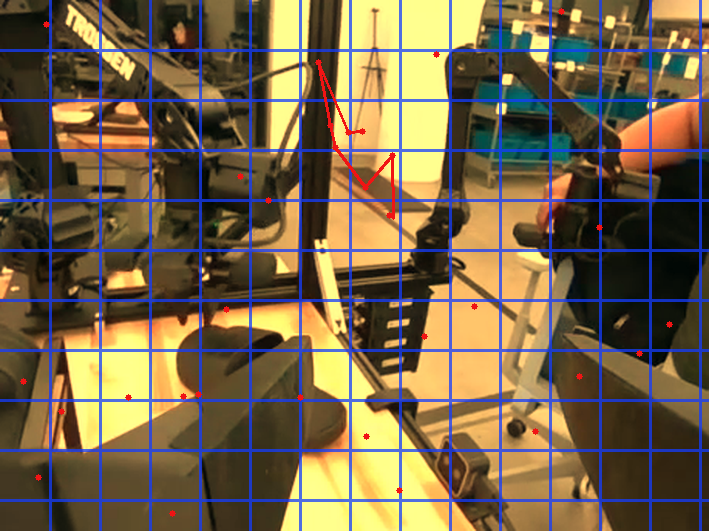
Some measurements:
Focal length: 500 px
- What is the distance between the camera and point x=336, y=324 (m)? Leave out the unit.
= 0.767
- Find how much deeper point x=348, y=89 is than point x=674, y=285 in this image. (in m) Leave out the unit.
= 4.203
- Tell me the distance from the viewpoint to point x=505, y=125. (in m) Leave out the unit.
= 5.437
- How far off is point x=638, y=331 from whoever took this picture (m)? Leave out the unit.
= 1.058
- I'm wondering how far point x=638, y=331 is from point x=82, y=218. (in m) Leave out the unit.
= 1.072
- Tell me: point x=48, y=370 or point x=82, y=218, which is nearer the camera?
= point x=48, y=370
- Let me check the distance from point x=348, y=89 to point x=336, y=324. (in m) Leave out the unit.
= 4.815
